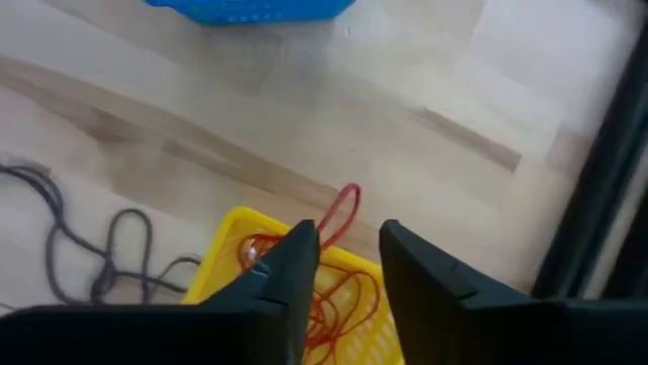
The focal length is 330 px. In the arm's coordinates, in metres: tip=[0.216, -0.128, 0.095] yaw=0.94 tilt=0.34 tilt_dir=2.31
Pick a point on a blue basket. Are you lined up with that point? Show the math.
Blue basket: at (219, 16)
Where the gripper would land: (328, 202)
Gap right in the picture ≈ -0.063 m
Gap up in the picture ≈ 0.106 m
Picture right, in the arm's axes = (cos(yaw), sin(yaw)) = (cos(0.94), sin(0.94)) = (0.590, 0.808)
Picture up, in the arm's axes = (-sin(yaw), cos(yaw)) = (-0.808, 0.590)
Move = gap right * picture right + gap up * picture up = -0.063 * (0.590, 0.808) + 0.106 * (-0.808, 0.590) = (-0.123, 0.012) m
Target = tip + move = (0.216, -0.128) + (-0.123, 0.012) = (0.093, -0.116) m
Distance to move = sqrt((-0.123)^2 + 0.012^2) = 0.124 m
Lined up (within 0.02 m)? 0.124 >= 0.02, so no
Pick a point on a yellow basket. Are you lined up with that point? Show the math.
Yellow basket: at (368, 346)
Where the gripper would land: (328, 202)
Gap right in the picture ≈ 0.025 m
Gap up in the picture ≈ -0.092 m
Picture right, in the arm's axes = (cos(yaw), sin(yaw)) = (cos(0.94), sin(0.94)) = (0.590, 0.808)
Picture up, in the arm's axes = (-sin(yaw), cos(yaw)) = (-0.808, 0.590)
Move = gap right * picture right + gap up * picture up = 0.025 * (0.590, 0.808) + (-0.092) * (-0.808, 0.590) = (0.089, -0.034) m
Target = tip + move = (0.216, -0.128) + (0.089, -0.034) = (0.305, -0.162) m
Distance to move = sqrt(0.089^2 + (-0.034)^2) = 0.095 m
Lined up (within 0.02 m)? 0.095 >= 0.02, so no
